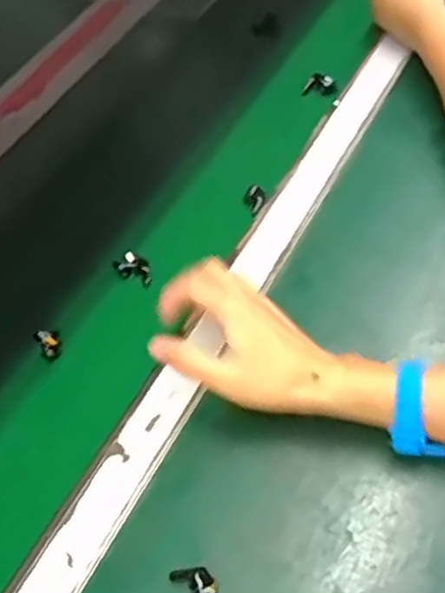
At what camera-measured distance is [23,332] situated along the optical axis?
891 millimetres

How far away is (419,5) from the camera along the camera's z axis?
2.464 feet

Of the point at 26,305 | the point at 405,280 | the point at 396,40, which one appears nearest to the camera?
the point at 405,280

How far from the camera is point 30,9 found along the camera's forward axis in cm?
155.8

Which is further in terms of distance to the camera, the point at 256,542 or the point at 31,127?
the point at 31,127

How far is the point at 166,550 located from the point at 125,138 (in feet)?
2.073

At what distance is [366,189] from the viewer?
2.225 ft

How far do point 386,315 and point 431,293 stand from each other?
0.054 metres

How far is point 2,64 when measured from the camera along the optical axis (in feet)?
5.265

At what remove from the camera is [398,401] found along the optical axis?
0.466m

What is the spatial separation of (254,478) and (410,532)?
0.115 metres

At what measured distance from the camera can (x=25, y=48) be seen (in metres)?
1.599

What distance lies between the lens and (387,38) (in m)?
0.819

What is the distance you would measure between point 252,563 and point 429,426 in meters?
0.153

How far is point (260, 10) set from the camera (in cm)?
114.6

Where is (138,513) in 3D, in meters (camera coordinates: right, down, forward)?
(-0.057, 0.148, 0.466)

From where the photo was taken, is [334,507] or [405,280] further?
[405,280]

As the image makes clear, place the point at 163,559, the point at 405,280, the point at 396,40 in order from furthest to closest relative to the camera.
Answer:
the point at 396,40, the point at 405,280, the point at 163,559

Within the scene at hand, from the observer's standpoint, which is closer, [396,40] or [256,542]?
[256,542]

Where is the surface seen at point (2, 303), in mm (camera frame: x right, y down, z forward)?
(-266, 12, 881)

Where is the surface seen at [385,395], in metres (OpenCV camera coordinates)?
(0.113, 0.069, 0.468)

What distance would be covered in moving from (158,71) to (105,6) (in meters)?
0.095

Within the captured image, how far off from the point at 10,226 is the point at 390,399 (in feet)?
1.878
